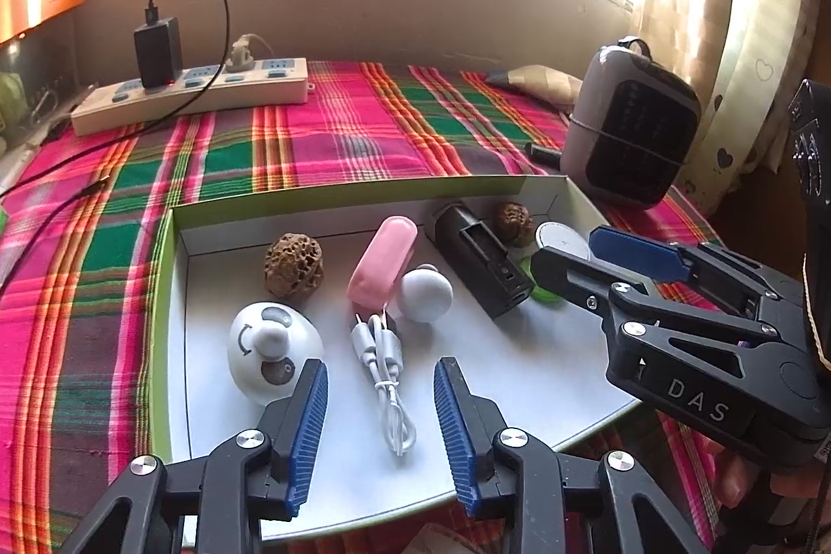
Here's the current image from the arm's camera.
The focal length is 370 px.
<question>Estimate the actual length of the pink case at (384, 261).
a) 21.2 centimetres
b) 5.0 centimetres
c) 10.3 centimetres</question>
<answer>b</answer>
